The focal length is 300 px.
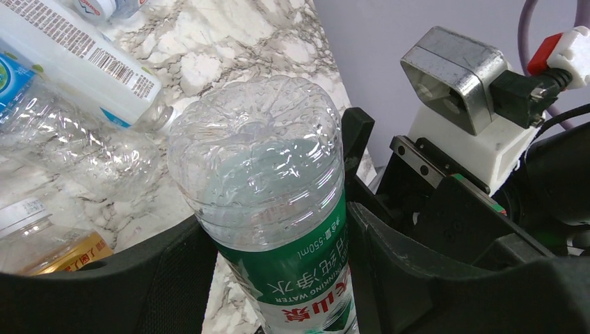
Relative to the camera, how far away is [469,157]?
0.496 feet

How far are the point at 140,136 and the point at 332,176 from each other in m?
0.286

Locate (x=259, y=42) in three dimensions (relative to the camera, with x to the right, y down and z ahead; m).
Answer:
(-0.064, -0.213, 0.496)

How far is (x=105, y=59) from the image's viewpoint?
0.802 feet

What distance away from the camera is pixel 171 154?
0.313ft

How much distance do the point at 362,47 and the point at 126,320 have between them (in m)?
0.729

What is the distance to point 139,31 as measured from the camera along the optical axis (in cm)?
33.7

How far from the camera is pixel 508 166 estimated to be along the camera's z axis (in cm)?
14.6

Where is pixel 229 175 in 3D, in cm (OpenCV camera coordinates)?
(-2.0, 0.1, 8.6)

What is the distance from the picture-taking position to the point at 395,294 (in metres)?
0.076

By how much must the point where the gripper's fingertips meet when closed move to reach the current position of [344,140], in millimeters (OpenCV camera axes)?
(37, -38, 48)

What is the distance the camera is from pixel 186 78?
37.6 centimetres

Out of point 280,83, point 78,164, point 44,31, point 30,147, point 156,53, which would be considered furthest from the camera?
point 156,53

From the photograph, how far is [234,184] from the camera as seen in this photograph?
8.6 centimetres

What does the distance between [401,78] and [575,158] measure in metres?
0.563

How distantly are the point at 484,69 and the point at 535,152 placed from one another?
10.1 centimetres

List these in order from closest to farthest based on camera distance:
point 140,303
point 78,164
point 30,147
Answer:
point 140,303 < point 30,147 < point 78,164

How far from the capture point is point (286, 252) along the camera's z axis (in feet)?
0.332

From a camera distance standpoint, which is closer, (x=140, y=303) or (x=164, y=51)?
(x=140, y=303)

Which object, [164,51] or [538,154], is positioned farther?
[164,51]

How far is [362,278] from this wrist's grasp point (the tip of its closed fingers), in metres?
0.053

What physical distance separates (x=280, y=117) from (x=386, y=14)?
2.169ft

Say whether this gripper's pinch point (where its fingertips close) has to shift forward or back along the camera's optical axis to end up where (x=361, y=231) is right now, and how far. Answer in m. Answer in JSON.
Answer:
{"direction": "back", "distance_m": 0.038}

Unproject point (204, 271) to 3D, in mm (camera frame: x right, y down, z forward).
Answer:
(-37, 39, 117)

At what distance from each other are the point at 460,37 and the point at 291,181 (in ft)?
0.331

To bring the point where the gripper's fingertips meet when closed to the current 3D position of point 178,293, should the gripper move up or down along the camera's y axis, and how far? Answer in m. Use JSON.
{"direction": "down", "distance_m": 0.019}

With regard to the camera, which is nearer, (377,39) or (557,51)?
(557,51)
